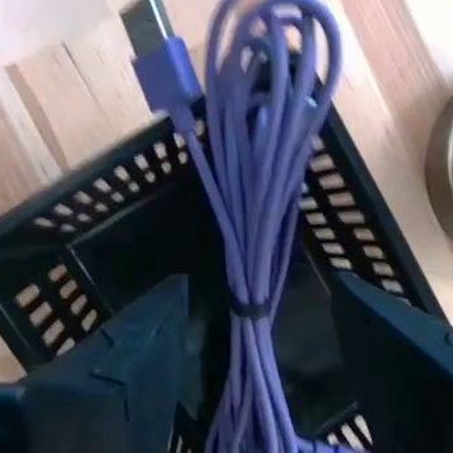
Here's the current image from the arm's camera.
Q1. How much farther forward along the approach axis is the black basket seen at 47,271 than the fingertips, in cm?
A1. 3.2

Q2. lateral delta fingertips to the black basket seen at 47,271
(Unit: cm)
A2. left by 7.1

